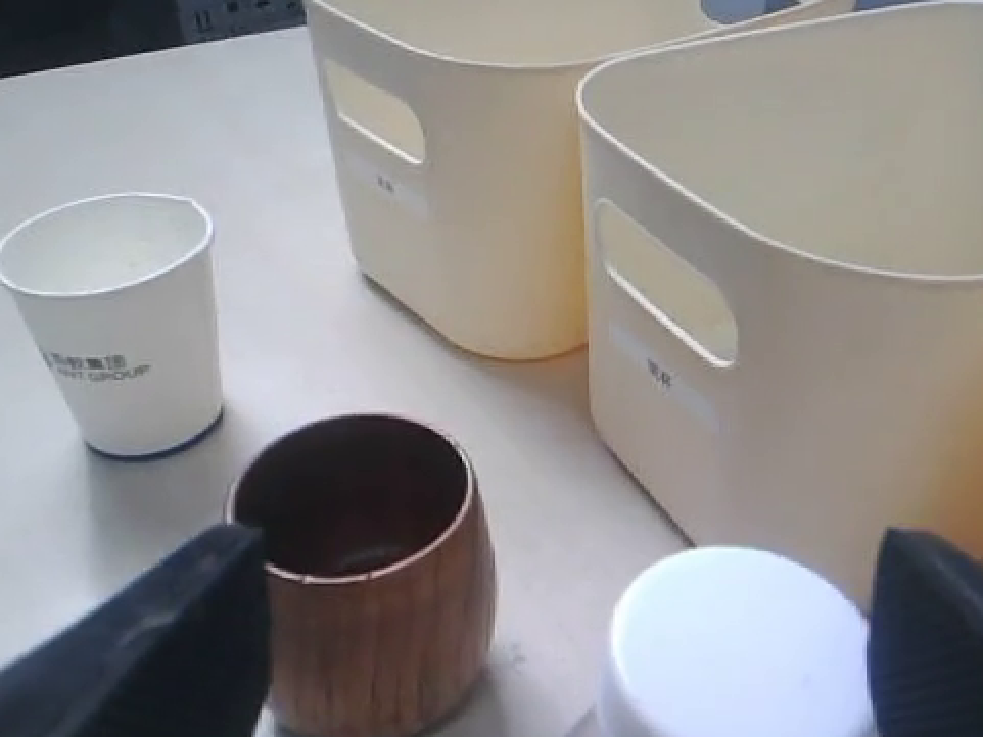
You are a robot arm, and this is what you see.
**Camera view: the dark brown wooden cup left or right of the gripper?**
left

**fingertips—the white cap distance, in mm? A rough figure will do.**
around 28 mm

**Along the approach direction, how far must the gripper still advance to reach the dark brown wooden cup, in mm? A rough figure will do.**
around 175 mm

